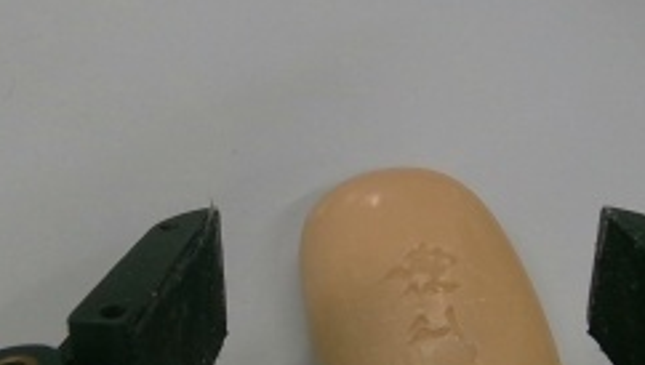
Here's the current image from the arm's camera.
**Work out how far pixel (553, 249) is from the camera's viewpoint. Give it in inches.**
6.7 inches

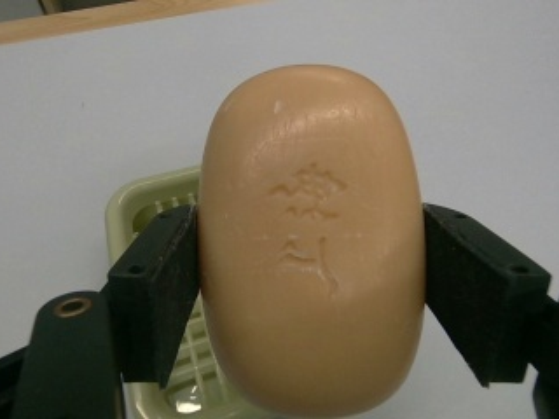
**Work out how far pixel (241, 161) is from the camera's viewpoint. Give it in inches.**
3.4 inches

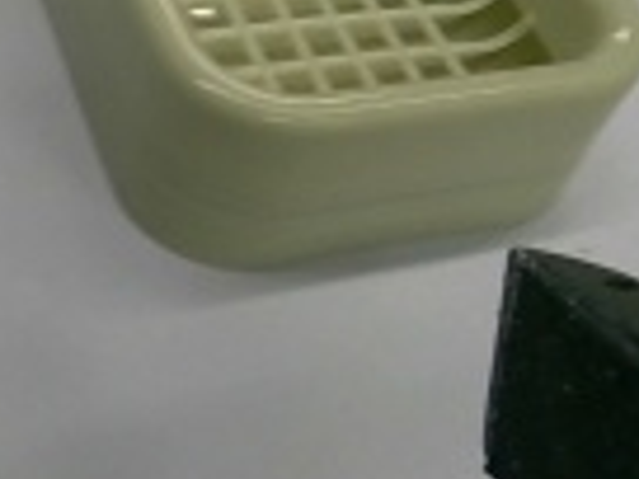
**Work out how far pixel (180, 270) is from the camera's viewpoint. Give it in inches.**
6.6 inches

